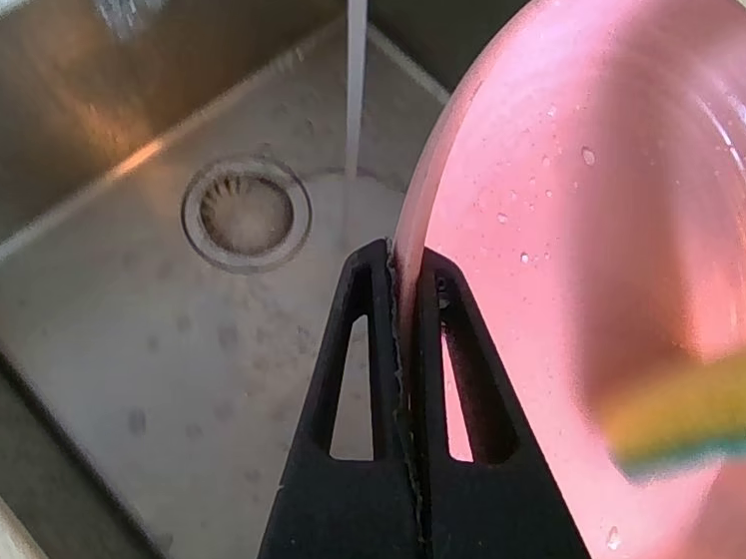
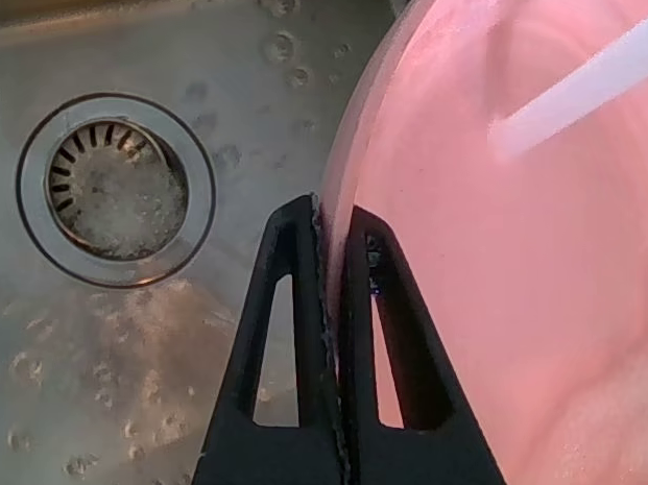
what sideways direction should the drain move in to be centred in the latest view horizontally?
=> Right
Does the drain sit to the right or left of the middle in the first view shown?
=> Left
